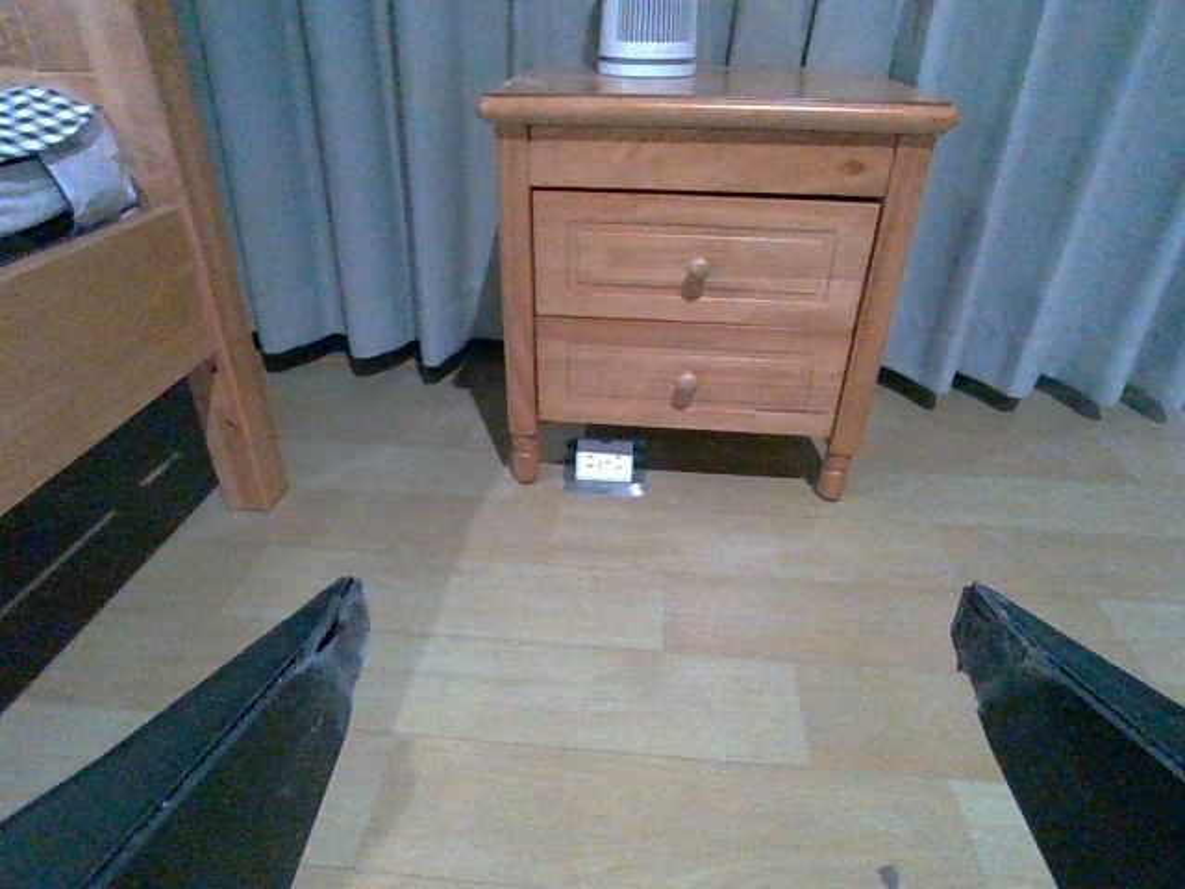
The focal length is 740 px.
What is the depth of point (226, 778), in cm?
6.9
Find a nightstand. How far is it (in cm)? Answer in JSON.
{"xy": [710, 226], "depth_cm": 80.5}
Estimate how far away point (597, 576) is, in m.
0.877
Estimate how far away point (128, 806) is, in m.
0.062
